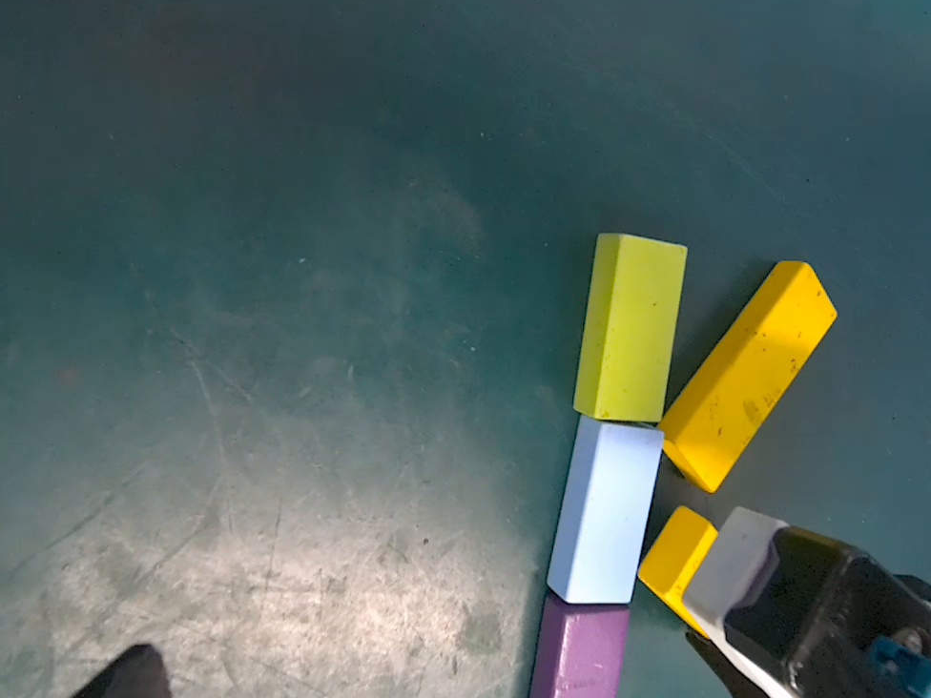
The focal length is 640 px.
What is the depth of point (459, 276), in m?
0.204
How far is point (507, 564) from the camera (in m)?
0.223
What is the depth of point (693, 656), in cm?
26.4
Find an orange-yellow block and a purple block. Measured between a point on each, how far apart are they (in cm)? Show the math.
Orange-yellow block: pixel (747, 373), depth ≈ 24.1 cm
Purple block: pixel (582, 631), depth ≈ 22.2 cm
Difference in the image plane ≈ 10.4 cm
Depth difference = 24.1 − 22.2 = 1.9 cm
Distance = √(difference in the image plane² + depth difference²) = √(10.4² + 1.9²) = 10.6 cm
